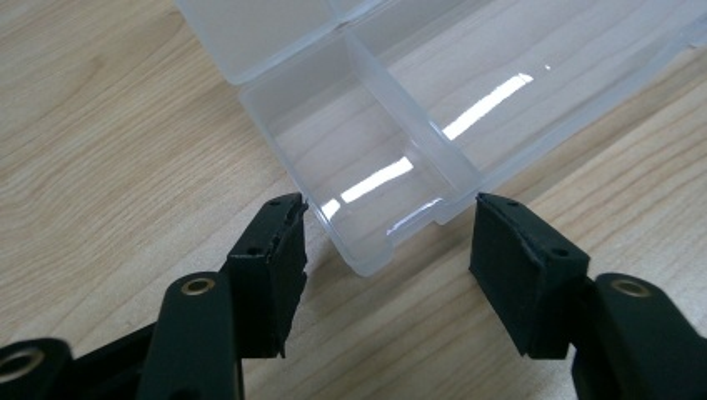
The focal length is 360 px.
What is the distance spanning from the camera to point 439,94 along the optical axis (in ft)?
0.43

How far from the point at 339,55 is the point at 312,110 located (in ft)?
0.07

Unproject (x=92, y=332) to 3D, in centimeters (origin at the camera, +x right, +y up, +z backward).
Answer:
(-8.5, -4.3, -11.6)

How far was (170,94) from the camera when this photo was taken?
5.79 inches

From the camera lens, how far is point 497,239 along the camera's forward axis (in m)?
0.08

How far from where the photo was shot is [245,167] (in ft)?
0.43

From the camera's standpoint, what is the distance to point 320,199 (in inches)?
4.18

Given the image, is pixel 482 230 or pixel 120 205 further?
pixel 120 205

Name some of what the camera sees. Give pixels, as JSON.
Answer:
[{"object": "clear plastic box", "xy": [401, 125]}]

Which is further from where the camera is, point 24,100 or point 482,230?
point 24,100

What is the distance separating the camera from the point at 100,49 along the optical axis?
16.2cm

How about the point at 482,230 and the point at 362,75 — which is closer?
the point at 482,230

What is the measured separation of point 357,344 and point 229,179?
0.235ft

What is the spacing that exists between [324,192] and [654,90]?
0.380 feet

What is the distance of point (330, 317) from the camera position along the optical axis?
0.357ft

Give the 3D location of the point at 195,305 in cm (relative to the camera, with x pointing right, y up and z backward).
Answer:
(-2.7, -1.8, -6.1)

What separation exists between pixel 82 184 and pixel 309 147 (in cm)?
9.3

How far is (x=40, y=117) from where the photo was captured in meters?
0.15
